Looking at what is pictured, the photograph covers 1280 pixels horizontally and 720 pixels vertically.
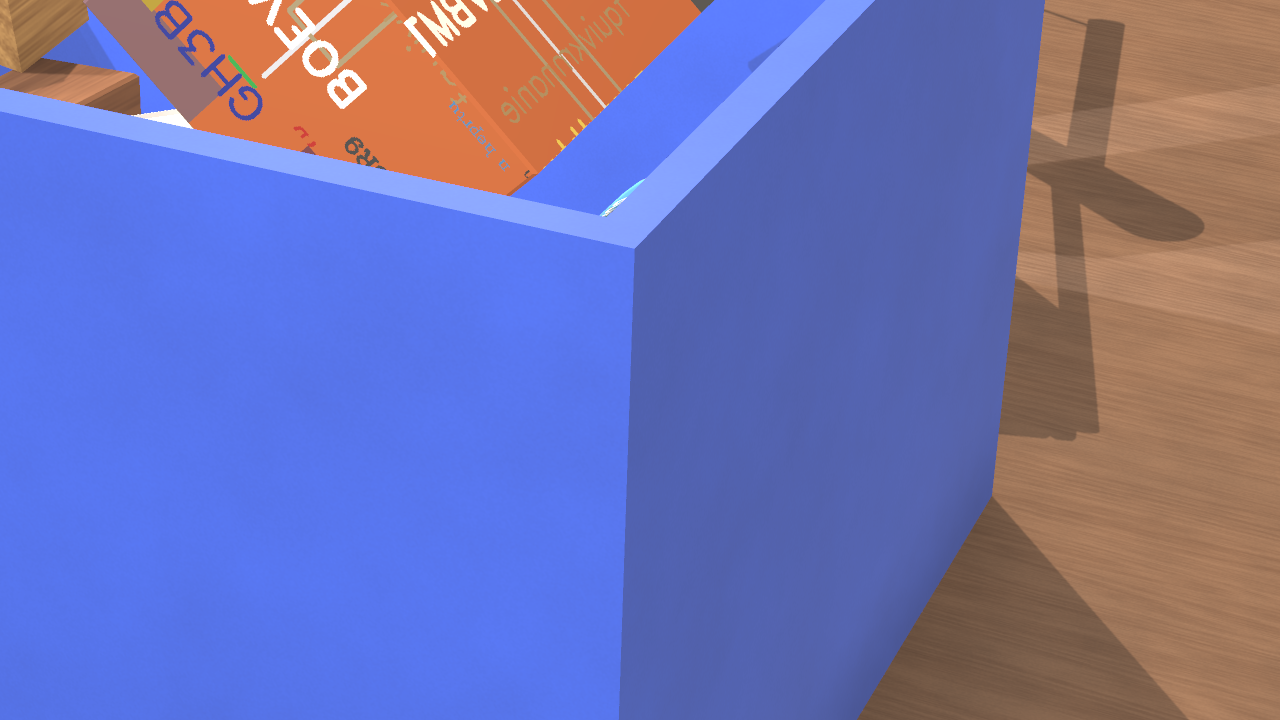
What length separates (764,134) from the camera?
575 mm

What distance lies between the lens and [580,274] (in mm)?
524

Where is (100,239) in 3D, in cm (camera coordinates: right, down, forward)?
(-10.8, -2.4, 56.6)

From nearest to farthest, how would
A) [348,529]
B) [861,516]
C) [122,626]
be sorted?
[348,529] → [122,626] → [861,516]

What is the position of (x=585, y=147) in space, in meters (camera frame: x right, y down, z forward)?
(-0.017, -0.065, 0.858)

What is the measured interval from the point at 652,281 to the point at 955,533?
320 millimetres

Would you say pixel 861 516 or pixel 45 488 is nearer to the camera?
pixel 45 488

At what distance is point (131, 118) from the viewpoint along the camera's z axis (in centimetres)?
56.1

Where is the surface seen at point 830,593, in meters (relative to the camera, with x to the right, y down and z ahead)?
(0.048, 0.059, 0.707)

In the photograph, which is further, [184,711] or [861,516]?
[861,516]

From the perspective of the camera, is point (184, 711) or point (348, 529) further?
point (184, 711)

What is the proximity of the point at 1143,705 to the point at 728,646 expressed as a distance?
18.7cm

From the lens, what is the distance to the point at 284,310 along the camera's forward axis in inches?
21.88

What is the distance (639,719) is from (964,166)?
0.725ft

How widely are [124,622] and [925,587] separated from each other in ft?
0.91

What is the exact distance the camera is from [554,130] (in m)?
0.61

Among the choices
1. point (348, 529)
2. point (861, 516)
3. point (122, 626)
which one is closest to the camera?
point (348, 529)

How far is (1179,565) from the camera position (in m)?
0.84

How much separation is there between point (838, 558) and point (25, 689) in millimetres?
203

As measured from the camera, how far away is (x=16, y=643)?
0.63 meters

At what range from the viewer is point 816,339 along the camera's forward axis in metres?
0.65

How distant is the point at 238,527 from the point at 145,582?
0.03m

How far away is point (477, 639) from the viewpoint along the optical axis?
22.59 inches
